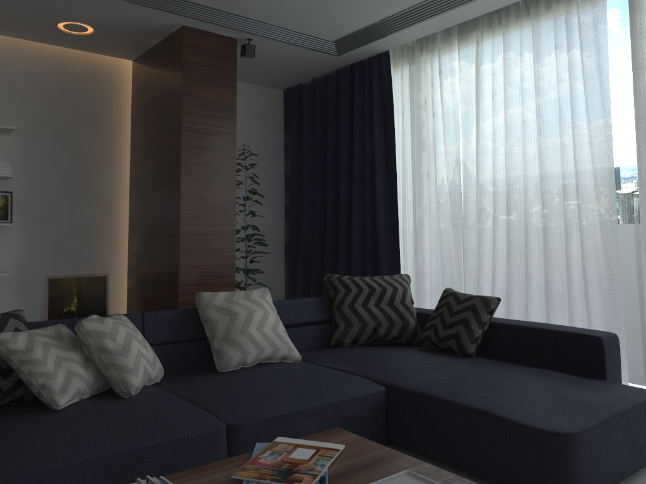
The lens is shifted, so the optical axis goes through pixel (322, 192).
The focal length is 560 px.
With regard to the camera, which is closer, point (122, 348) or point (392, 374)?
point (122, 348)

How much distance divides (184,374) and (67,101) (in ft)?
9.56

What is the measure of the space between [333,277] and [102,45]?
8.88 feet

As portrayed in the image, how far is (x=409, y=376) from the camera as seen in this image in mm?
2640

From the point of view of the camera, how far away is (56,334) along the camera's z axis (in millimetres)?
2376

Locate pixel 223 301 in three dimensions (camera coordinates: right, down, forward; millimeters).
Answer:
(-530, 580, 2954)

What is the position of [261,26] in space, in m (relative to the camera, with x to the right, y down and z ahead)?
(-0.46, -1.23, 4.12)

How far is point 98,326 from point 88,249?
2.51 m

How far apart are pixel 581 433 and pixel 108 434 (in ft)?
5.41

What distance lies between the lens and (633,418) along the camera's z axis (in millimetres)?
2230

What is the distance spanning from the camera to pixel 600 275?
335 centimetres

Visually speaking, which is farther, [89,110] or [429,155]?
[89,110]

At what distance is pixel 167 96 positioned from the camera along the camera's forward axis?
426 cm

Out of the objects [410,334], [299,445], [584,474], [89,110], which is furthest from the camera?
[89,110]

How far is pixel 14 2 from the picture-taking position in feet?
12.1

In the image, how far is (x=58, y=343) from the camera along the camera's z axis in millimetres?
2317

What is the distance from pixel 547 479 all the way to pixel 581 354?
3.05ft

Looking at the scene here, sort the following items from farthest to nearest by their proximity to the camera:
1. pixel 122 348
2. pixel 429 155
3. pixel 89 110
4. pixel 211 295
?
1. pixel 89 110
2. pixel 429 155
3. pixel 211 295
4. pixel 122 348

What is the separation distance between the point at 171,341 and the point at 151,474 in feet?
3.42

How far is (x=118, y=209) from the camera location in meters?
4.86

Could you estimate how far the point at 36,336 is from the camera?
227 centimetres

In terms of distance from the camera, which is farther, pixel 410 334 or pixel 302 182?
pixel 302 182

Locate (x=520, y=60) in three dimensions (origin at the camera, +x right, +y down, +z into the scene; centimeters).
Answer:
(135, -90, 381)
